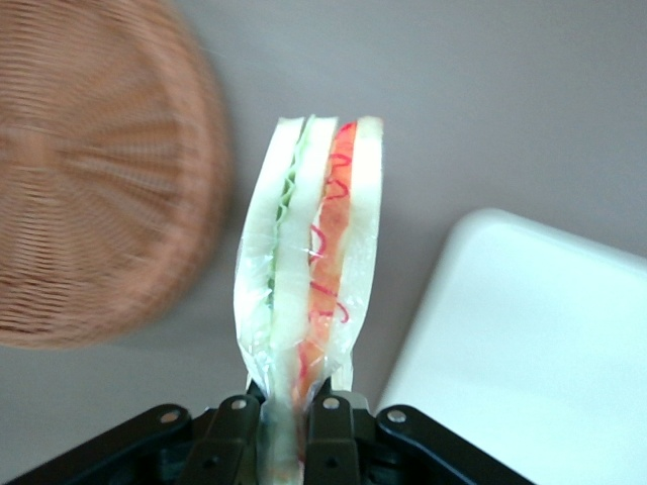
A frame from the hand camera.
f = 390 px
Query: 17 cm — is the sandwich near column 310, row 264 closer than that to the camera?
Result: Yes
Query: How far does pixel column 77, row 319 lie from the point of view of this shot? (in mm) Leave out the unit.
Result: 301
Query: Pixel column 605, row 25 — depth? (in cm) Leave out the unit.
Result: 28.0
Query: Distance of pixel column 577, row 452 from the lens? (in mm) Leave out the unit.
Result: 373
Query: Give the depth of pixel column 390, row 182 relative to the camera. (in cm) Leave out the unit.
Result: 31.2
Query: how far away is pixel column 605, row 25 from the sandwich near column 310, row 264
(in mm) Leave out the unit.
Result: 302
